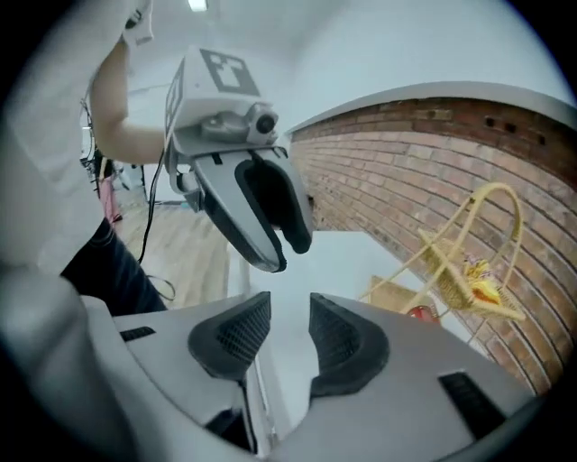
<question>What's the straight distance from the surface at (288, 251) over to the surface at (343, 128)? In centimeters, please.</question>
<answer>roughly 98.7 centimeters</answer>
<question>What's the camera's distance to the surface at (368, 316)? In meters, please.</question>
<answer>roughly 0.066 meters</answer>
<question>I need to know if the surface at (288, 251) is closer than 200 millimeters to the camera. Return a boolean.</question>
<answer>false</answer>
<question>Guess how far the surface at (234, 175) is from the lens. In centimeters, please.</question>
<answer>roughly 9.4 centimeters</answer>
